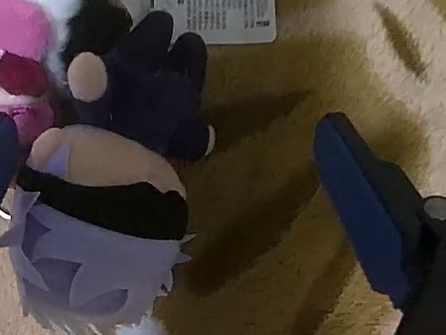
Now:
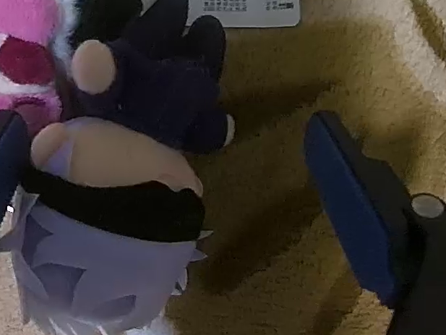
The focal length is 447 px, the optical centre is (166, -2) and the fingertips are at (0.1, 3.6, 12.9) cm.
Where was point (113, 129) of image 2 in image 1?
[105, 135]
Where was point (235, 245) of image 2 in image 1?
[217, 248]
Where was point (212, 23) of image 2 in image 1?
[195, 39]
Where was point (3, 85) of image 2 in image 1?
[0, 96]
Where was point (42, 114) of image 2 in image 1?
[36, 123]
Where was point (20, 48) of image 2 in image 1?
[16, 63]
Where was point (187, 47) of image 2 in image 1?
[173, 61]
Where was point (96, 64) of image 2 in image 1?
[91, 74]
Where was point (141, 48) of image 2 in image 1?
[131, 60]
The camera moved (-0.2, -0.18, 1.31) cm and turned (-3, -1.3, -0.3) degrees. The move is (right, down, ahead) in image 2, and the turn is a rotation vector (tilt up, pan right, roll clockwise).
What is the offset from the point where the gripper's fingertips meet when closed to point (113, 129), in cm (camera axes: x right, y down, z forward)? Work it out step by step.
In image 1: (105, 135)
Lens distortion: small
With the camera's turn undone = (105, 135) rotated by (3, 1.3, 0.3) degrees = (115, 109)
Parallax in y = 109 − 129 = -20 px
Pixels from centre = 109 − (-2) = 111 px
Depth = (focal length × move down − pixels from centre × move ahead) ÷ parallax = (447 × (-0.18) − 111 × 1.31) ÷ (-20) = (-80.46 − 145.41) ÷ (-20) = -225.87 ÷ (-20) = 11.3 cm
Right of the camera = (x − centre x) × depth ÷ focal length = (113 − 166) × 11.3 ÷ 447 = -1.3 cm
Down from the camera = (y − centre y) × depth ÷ focal length = (129 − (-2)) × 11.3 ÷ 447 = 3.3 cm
From the fingertips = (right, down, depth) − fingertips = (-1.3, 3.3, 11.3) − (0.1, 3.6, 12.9) = (-1.4, -0.3, -1.6) cm
Between the fingers? yes
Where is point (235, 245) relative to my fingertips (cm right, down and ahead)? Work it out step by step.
In image 1: (217, 248)
Lens distortion: large, but it mostly cancels out here
With the camera's turn undone = (217, 248) rotated by (3, 1.3, 0.3) degrees = (225, 219)
Parallax in y = 219 − 245 = -26 px
Pixels from centre = 219 − (-2) = 221 px
Depth = (focal length × move down − pixels from centre × move ahead) ÷ parallax = (447 × (-0.18) − 221 × 1.31) ÷ (-26) = (-80.46 − 289.51) ÷ (-26) = -369.97 ÷ (-26) = 14.2 cm
Right of the camera ≈ 2.5 cm
Down from the camera ≈ 8.9 cm
From the fingertips = (right, down, depth) − fingertips = (2.5, 8.9, 14.2) − (0.1, 3.6, 12.9) = (2.4, 5.3, 1.3) cm
Between the fingers? no
